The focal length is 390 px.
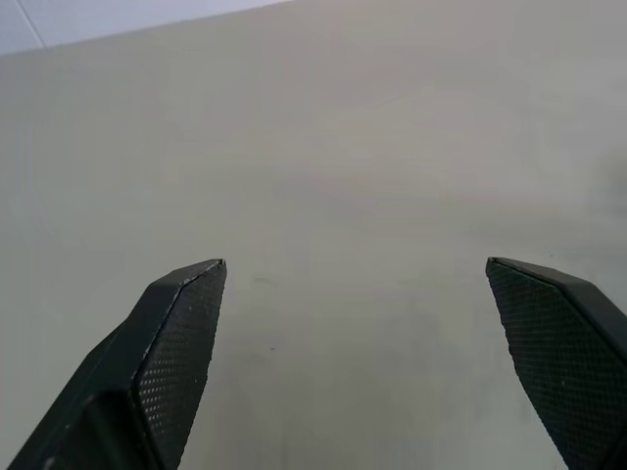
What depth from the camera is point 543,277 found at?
3.14 inches

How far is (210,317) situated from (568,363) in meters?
0.07

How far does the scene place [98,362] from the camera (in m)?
0.06

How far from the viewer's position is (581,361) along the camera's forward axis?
67mm

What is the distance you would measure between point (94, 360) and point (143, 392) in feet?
0.03

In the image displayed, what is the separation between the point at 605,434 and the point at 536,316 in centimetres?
2.4

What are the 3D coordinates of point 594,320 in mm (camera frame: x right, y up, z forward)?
(47, -14, 65)

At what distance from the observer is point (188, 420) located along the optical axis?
0.07 meters

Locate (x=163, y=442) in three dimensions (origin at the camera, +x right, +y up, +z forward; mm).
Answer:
(-25, -34, 63)

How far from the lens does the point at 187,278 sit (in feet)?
0.26

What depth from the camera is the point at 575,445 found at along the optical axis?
6.8cm

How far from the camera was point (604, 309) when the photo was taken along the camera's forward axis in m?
0.07

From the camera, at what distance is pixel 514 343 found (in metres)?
0.09

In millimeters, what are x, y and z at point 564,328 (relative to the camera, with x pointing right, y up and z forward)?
(46, -17, 71)

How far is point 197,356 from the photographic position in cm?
7.9

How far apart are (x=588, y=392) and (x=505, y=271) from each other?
0.03 meters

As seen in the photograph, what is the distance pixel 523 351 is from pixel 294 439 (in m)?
0.06
